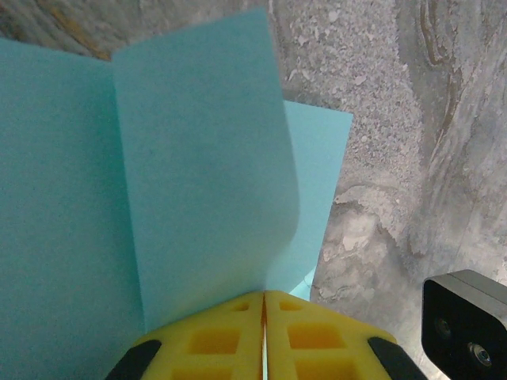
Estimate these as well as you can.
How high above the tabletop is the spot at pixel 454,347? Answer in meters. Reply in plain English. Measured up from the tabletop, the spot at pixel 454,347 is at 0.037 metres.
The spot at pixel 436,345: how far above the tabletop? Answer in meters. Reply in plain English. Measured up from the tabletop, the spot at pixel 436,345 is at 0.030 metres.
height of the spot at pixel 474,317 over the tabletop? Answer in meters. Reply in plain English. The spot at pixel 474,317 is 0.041 metres above the tabletop.
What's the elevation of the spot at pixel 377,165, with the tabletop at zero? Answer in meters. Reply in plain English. Measured up from the tabletop, the spot at pixel 377,165 is at 0.000 metres.
